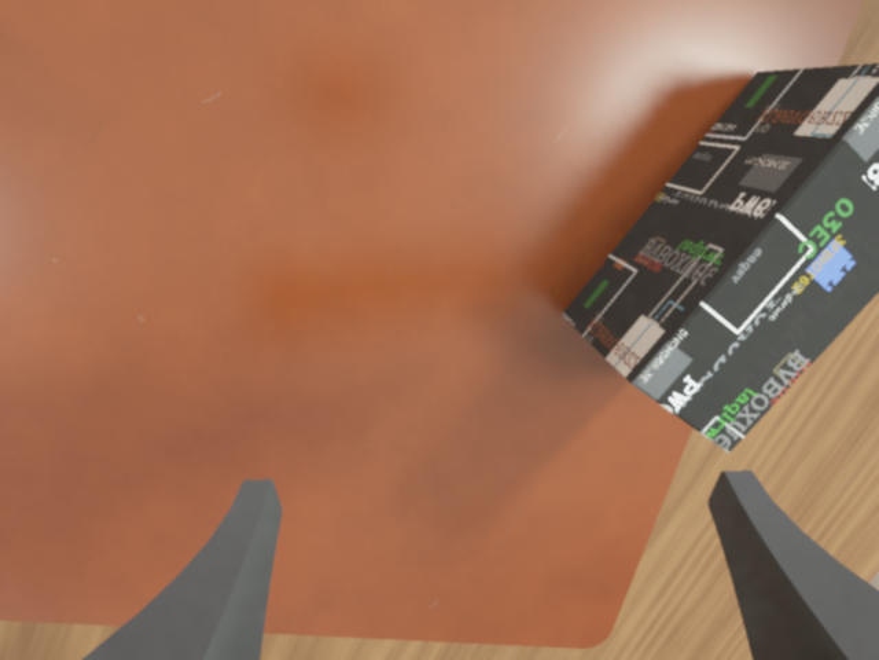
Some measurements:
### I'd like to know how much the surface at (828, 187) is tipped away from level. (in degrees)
0 deg

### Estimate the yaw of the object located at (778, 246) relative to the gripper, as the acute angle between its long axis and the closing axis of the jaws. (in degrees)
52 deg

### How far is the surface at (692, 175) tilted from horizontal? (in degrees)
90 deg

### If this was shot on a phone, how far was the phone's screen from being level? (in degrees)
22 deg

